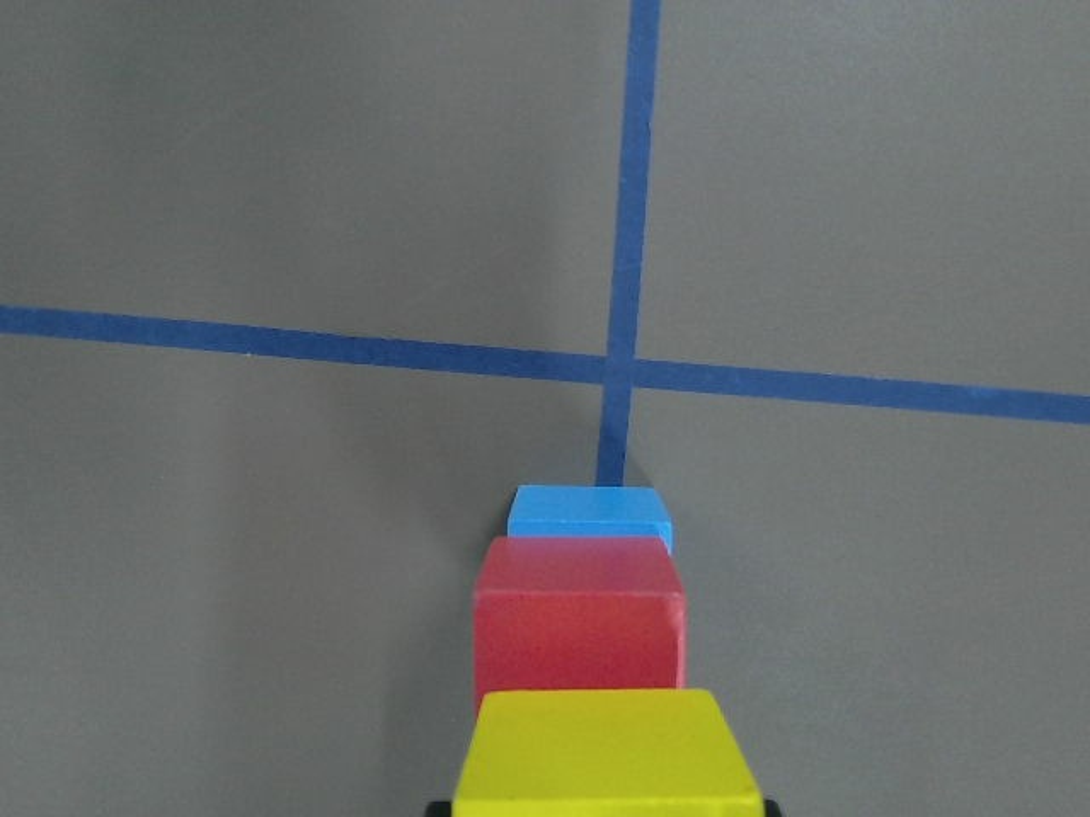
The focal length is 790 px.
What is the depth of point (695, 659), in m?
0.293
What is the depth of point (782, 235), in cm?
27.3
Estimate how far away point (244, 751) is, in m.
0.303
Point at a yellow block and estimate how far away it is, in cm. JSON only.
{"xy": [596, 753], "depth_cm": 15.2}
